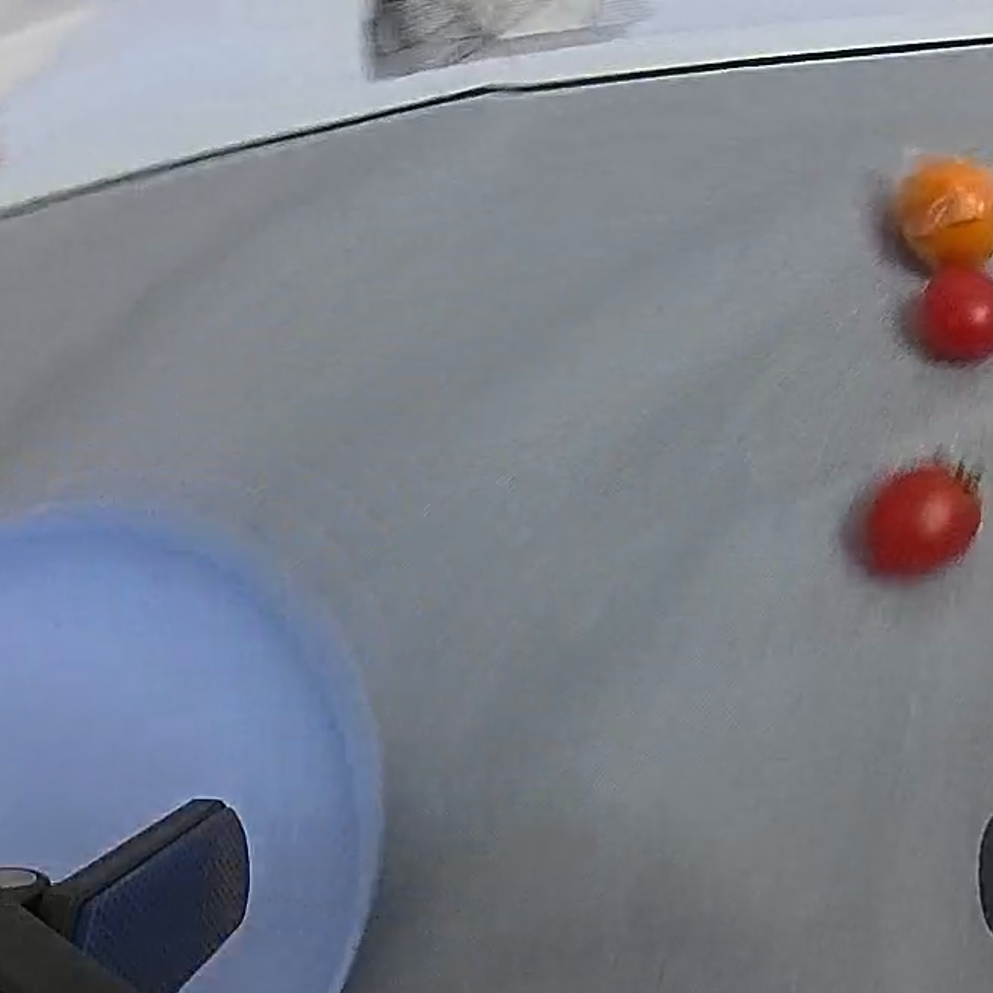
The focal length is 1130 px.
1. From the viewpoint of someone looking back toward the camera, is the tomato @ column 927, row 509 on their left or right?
left
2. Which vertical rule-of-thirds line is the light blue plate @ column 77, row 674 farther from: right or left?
right
